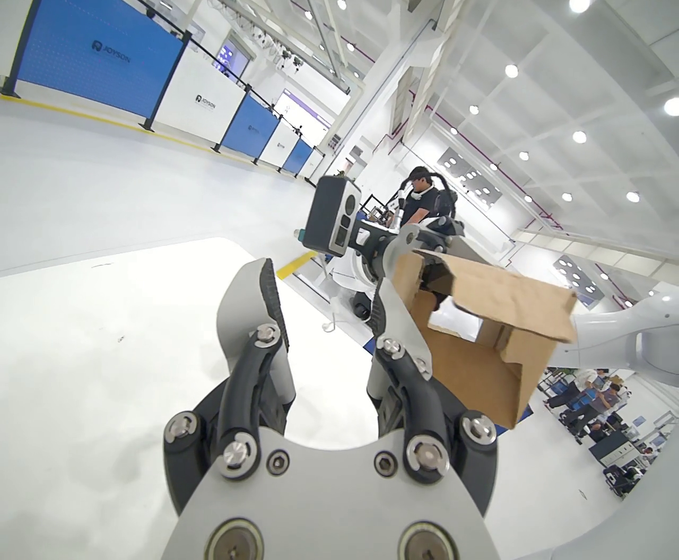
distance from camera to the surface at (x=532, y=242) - 660 cm
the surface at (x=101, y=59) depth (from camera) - 203 cm
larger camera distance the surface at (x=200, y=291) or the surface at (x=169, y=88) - The surface at (x=169, y=88)
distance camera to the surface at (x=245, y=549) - 5 cm
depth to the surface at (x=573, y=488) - 319 cm
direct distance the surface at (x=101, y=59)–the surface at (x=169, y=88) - 79 cm
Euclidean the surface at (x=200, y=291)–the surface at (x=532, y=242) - 843 cm
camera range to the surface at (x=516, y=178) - 641 cm
